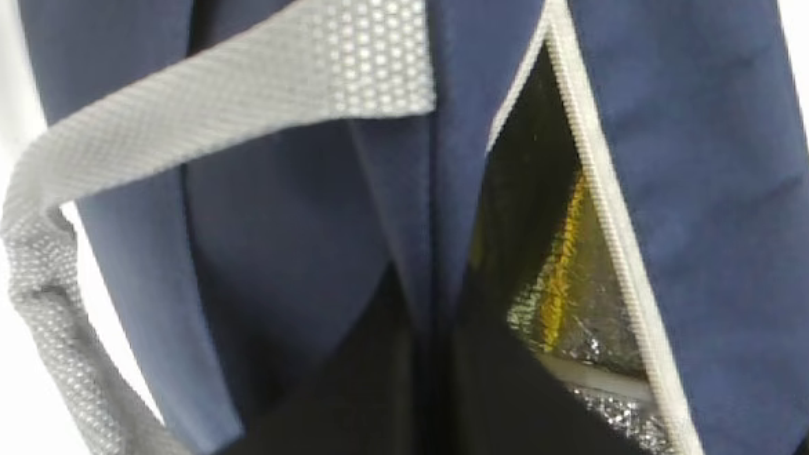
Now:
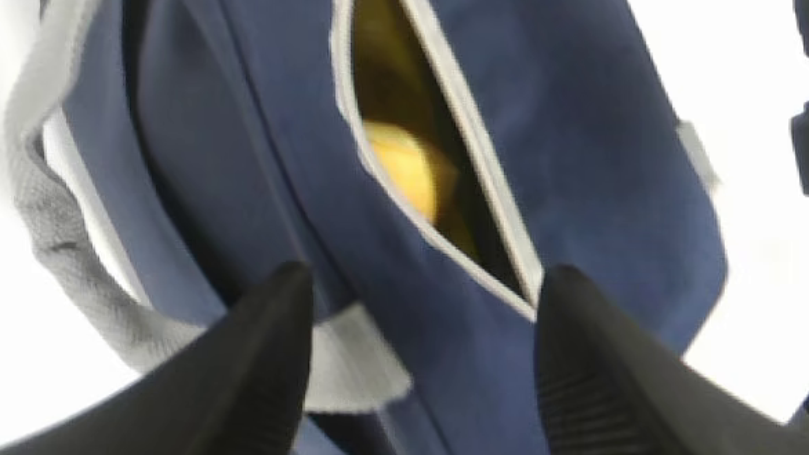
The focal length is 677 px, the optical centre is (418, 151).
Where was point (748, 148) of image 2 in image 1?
out of view
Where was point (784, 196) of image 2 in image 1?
out of view
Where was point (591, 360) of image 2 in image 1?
on the gripper
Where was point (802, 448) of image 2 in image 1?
on the gripper
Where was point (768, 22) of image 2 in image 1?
out of view
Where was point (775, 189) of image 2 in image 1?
out of view
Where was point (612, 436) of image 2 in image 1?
on the gripper
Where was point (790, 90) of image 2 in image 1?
out of view
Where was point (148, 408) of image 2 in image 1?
on the gripper
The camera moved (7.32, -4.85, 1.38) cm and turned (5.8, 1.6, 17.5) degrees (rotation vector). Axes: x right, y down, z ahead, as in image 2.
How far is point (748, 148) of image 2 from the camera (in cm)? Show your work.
Match in image 1: out of view, so can't triangulate
Depth by eye: about 45.7 cm
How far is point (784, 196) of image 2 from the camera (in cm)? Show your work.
Match in image 1: out of view, so can't triangulate
Depth by eye: about 46.2 cm
